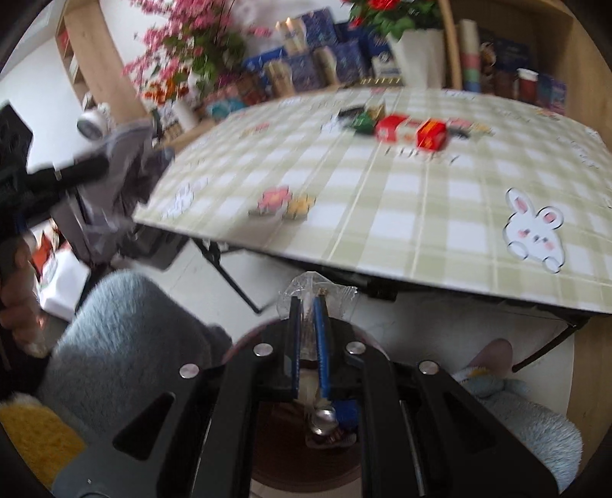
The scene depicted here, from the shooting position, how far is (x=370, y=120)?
0.293 meters

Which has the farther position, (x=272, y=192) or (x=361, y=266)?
(x=272, y=192)

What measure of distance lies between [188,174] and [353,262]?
41.8cm

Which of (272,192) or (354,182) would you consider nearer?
(354,182)

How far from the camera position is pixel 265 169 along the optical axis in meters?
0.325

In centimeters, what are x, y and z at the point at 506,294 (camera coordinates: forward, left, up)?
(11.8, -14.0, -3.4)

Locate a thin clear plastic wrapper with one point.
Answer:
[318,287]

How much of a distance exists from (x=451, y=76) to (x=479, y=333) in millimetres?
710

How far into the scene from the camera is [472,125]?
0.270m

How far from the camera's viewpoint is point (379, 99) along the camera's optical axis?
429mm

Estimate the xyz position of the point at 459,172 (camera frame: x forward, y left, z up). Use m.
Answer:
(0.209, -0.167, 0.081)

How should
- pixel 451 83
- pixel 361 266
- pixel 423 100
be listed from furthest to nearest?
pixel 451 83
pixel 423 100
pixel 361 266

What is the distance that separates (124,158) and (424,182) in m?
0.266

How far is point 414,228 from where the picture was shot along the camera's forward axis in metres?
0.181

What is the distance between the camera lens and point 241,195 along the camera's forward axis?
296 mm

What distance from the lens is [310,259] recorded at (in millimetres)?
193

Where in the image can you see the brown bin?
(275,460)

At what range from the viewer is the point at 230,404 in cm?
5.1

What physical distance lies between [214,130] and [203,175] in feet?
1.245
